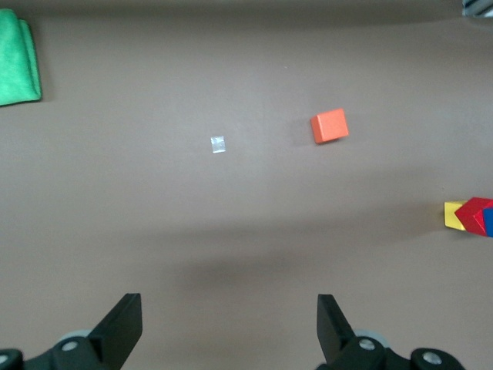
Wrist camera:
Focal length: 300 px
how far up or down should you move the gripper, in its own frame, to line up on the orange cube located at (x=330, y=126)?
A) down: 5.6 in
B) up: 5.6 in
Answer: B) up: 5.6 in
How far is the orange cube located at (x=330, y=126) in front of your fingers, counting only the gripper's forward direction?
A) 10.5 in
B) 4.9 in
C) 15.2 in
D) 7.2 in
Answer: C) 15.2 in
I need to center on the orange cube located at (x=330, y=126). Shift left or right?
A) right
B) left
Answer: A) right
